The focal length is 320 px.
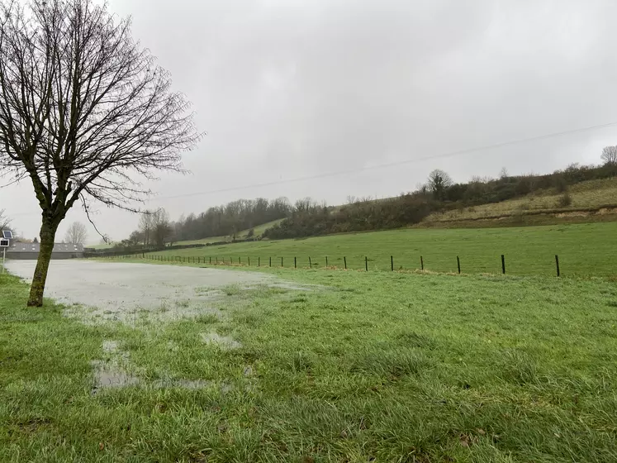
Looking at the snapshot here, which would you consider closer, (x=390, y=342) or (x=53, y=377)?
(x=53, y=377)

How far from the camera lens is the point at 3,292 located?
43.3 ft

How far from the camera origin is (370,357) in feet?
14.4

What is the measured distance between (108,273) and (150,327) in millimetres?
25059

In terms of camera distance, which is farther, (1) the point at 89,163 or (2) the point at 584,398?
(1) the point at 89,163

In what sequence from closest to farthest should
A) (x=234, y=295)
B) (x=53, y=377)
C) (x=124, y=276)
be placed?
(x=53, y=377)
(x=234, y=295)
(x=124, y=276)

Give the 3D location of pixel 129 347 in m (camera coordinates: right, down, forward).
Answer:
(-3.04, 1.97, 5.43)

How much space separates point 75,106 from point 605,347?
13587mm

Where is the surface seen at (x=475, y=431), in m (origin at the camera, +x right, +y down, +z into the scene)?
(1.35, 1.62, 2.59)

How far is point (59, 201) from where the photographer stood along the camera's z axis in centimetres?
1009

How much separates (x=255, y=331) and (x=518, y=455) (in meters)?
4.82

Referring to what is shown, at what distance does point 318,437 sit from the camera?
2594 millimetres

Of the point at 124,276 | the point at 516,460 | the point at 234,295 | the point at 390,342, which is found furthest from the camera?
the point at 124,276

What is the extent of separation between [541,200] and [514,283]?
204 ft

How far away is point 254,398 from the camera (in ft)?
11.0

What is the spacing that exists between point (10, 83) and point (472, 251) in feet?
125

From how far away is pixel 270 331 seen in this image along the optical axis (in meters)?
6.32

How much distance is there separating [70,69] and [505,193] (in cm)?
8757

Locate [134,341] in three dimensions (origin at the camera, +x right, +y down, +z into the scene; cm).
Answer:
(-309, 196, 568)

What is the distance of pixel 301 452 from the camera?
2.41 metres

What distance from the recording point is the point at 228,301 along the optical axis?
10984 mm

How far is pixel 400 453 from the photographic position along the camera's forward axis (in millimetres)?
2377

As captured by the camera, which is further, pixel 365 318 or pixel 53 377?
pixel 365 318
